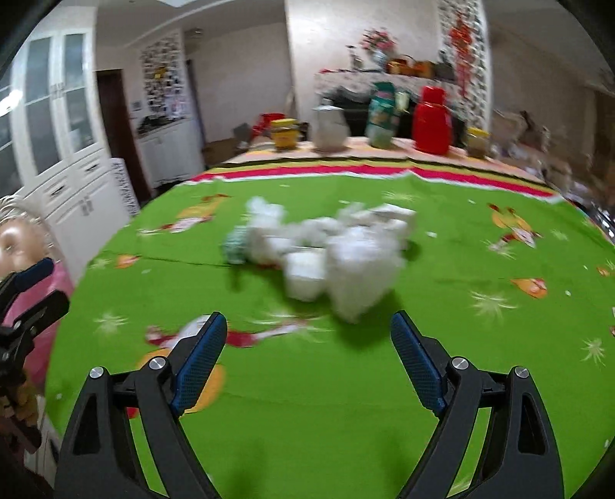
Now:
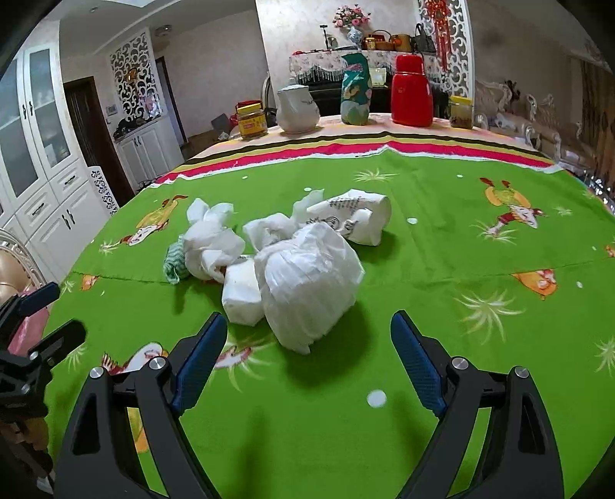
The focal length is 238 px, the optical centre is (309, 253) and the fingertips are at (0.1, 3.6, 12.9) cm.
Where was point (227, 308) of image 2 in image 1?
[291, 285]
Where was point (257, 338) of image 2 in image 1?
[313, 312]
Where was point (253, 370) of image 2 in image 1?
[310, 336]
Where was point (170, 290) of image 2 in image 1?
[225, 272]
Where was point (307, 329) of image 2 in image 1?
[361, 304]
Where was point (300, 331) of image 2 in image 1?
[355, 306]
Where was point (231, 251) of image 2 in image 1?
[294, 241]
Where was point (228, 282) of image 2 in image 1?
[293, 265]
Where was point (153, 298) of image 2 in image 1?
[206, 277]
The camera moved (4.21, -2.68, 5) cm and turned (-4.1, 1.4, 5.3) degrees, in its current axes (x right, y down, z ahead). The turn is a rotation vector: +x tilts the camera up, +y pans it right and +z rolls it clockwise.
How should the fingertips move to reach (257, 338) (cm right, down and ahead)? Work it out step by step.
Same point in image 1: (313, 312)
Lens distortion: small
Without the rotation = (313, 312) rotated by (4.1, -1.4, -5.3) degrees = (312, 294)
Parallax in x = 312 - 257 = 55 px
Pixels from centre = 312 - 309 = 3 px
Depth = (focal length × move right - pixels from centre × move ahead) / parallax = (238 × 4.21 - 3 × 5) / 55 = (1001.98 - 15) / 55 = 986.98 / 55 = 17.9 cm
Right of the camera ≈ -4.2 cm
Down from the camera ≈ 6.8 cm
Offset = (right, down, depth) - fingertips = (-4.2, 6.8, 17.9) - (0.1, 3.6, 12.9) = (-4.3, 3.2, 5.0) cm
Is that point where the fingertips would close? no
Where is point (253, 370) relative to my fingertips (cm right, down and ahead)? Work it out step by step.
Same point in image 1: (310, 336)
Lens distortion: too large to triangulate
Estimated depth ≈ 15.3 cm
Right of the camera ≈ -4.0 cm
Down from the camera ≈ 8.4 cm
Offset = (right, down, depth) - fingertips = (-4.0, 8.4, 15.3) - (0.1, 3.6, 12.9) = (-4.1, 4.8, 2.4) cm
Is that point where the fingertips would close? no
